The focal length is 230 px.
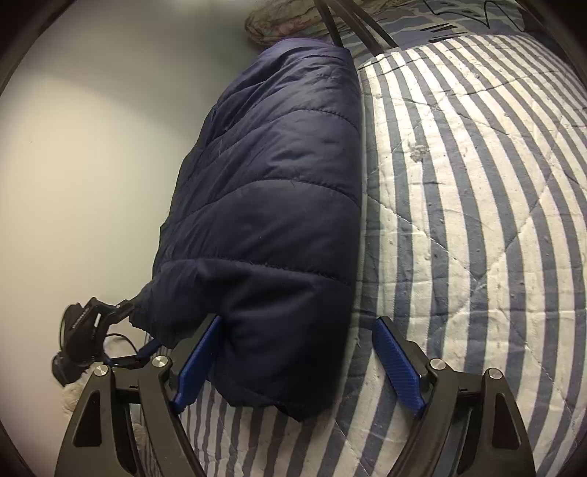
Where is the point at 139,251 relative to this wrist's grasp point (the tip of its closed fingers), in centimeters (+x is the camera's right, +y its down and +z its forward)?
(-37.4, -3.7, 32.4)

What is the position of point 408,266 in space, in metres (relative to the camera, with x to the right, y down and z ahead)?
(0.058, 0.007, 0.104)

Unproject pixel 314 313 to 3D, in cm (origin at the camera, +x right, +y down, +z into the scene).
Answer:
(0.8, 2.5, 9.1)

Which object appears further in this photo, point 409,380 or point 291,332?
point 291,332

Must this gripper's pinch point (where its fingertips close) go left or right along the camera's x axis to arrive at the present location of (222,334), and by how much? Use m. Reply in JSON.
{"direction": "left", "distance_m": 0.039}

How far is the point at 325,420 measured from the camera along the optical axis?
3.84 inches

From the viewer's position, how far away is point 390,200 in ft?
0.411

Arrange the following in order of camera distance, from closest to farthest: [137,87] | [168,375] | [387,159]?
[168,375] < [387,159] < [137,87]

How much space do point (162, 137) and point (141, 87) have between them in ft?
0.671

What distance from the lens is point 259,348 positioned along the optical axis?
3.79 inches

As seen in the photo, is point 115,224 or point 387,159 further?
point 115,224

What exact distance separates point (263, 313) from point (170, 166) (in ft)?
1.932

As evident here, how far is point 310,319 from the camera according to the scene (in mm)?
91

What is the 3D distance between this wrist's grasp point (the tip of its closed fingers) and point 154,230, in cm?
50.6

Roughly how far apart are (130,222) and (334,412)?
56.0 cm

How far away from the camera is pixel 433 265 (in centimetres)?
9.5

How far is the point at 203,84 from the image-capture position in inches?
22.60

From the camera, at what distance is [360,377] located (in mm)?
99

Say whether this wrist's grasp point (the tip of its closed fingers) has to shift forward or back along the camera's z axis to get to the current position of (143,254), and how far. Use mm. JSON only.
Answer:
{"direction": "forward", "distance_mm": 330}

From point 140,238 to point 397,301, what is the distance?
1.824ft

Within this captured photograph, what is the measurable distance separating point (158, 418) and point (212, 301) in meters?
0.079

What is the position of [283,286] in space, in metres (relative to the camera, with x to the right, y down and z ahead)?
(-0.005, 0.014, 0.096)

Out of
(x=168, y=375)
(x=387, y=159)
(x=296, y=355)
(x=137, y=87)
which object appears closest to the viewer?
(x=168, y=375)

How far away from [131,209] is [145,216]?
4.4 centimetres

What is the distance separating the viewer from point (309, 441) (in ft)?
0.313

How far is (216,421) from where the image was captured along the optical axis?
0.148 meters

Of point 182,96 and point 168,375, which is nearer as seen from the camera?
point 168,375
